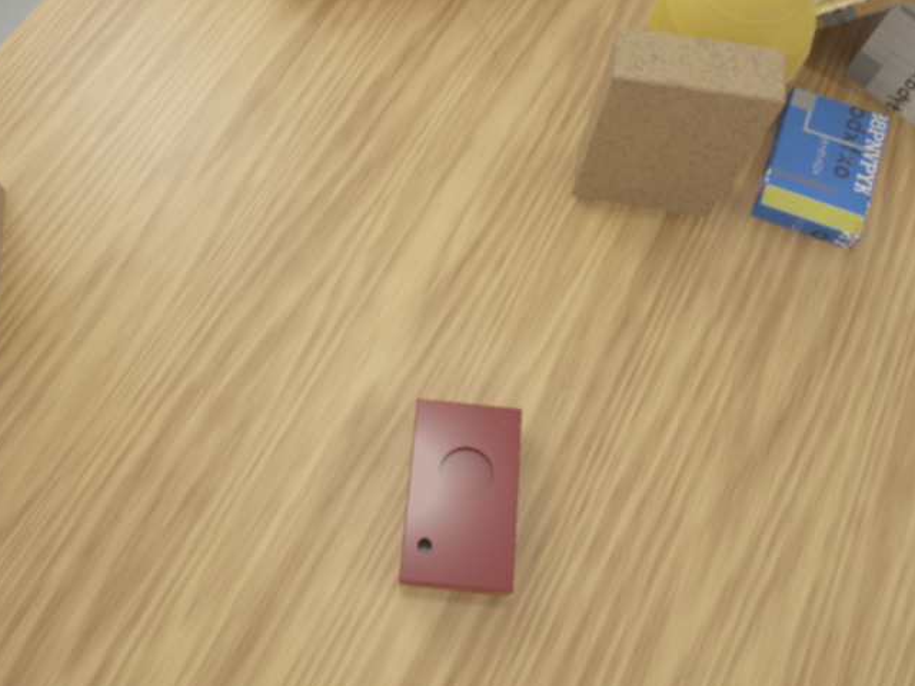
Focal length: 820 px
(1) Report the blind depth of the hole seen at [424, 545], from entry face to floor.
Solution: approx. 1.0 centimetres
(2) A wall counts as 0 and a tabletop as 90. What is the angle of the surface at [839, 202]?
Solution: approx. 90 deg
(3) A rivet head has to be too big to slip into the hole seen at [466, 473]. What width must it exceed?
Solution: approx. 1.9 centimetres
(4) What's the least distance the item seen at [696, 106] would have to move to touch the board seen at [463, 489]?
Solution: approx. 10.4 centimetres
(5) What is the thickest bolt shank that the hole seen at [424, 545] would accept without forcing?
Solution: approx. 0.5 centimetres
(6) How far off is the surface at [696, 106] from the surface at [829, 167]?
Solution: approx. 9.9 centimetres
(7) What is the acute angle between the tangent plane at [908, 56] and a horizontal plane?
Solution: approx. 90 deg
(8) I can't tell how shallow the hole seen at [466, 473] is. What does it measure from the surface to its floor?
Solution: approx. 0.3 centimetres
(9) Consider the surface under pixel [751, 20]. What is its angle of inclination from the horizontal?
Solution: approx. 36 deg
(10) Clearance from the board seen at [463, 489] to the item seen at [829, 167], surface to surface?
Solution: approx. 13.8 centimetres
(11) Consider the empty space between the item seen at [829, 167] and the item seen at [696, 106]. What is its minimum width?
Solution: approx. 1.8 centimetres
